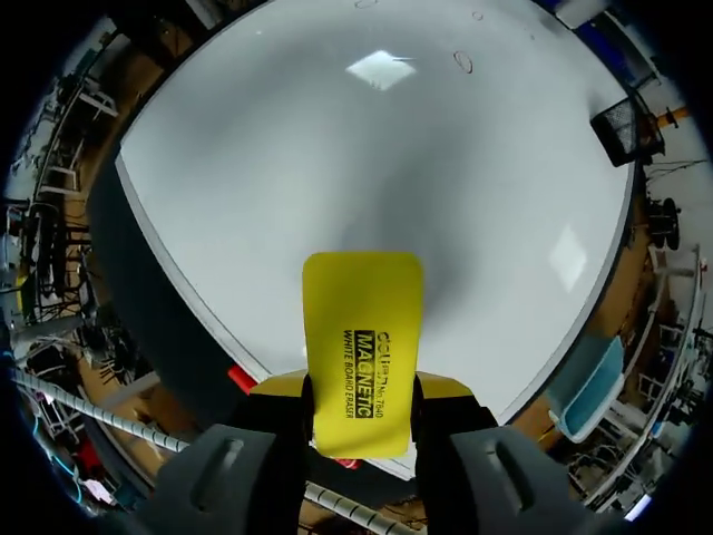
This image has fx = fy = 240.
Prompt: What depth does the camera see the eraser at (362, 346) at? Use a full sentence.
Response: The estimated depth of the eraser at (362, 346) from the camera is 86 mm.

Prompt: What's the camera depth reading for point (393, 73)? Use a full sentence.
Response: The camera is separated from point (393, 73) by 150 mm.

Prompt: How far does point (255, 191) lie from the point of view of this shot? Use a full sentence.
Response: The camera is separated from point (255, 191) by 158 mm.

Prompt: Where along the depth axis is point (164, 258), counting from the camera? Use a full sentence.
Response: The distance from the camera to point (164, 258) is 162 mm.

